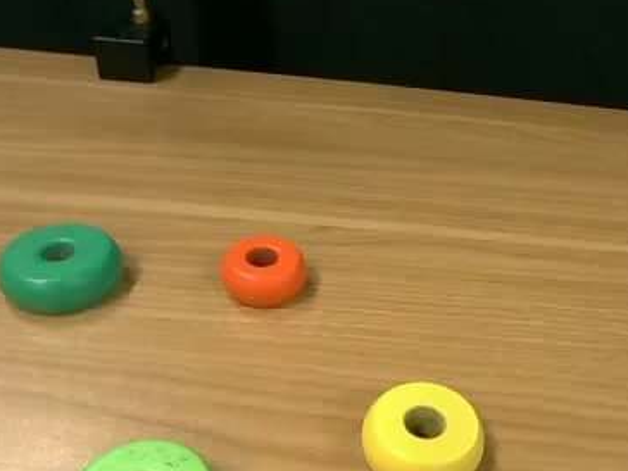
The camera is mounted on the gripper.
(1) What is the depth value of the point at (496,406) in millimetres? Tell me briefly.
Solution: Looks like 293 millimetres.
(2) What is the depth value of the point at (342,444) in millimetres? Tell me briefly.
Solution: Looks like 276 millimetres.
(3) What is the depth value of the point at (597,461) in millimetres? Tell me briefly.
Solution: Looks like 267 millimetres.
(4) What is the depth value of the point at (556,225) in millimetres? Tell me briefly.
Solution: Looks like 421 millimetres.
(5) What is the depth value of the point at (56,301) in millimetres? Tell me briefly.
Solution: Looks like 335 millimetres.
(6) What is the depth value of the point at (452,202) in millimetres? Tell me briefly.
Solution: Looks like 441 millimetres.
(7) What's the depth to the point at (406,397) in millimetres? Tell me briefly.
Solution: Around 271 millimetres.
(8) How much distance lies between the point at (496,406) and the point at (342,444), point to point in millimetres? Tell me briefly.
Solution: 73 millimetres
